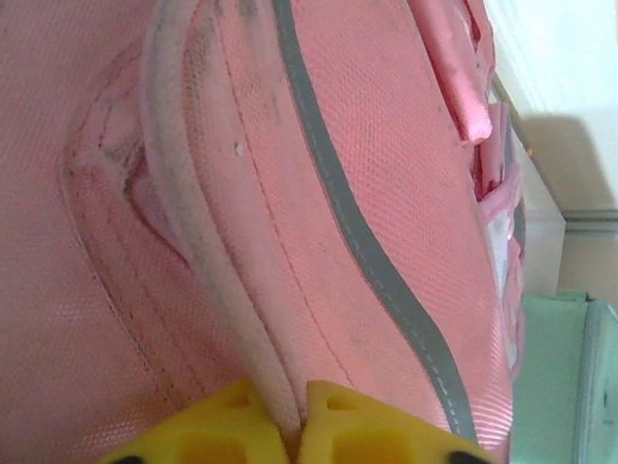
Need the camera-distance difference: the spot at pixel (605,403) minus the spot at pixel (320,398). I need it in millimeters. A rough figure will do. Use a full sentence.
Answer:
The distance from the camera to the spot at pixel (605,403) minus the distance to the spot at pixel (320,398) comes out to 509 millimeters.
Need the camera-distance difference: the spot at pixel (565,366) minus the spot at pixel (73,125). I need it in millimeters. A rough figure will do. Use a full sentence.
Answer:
The distance from the camera to the spot at pixel (565,366) minus the distance to the spot at pixel (73,125) comes out to 442 millimeters.
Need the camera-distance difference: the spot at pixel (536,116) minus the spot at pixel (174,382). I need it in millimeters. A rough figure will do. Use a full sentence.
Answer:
The distance from the camera to the spot at pixel (536,116) minus the distance to the spot at pixel (174,382) comes out to 510 millimeters.
